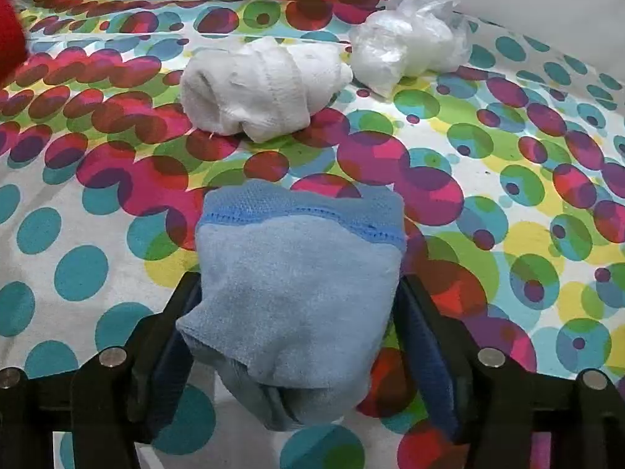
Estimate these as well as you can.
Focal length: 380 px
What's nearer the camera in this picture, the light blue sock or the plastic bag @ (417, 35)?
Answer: light blue sock
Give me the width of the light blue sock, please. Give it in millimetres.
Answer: 48
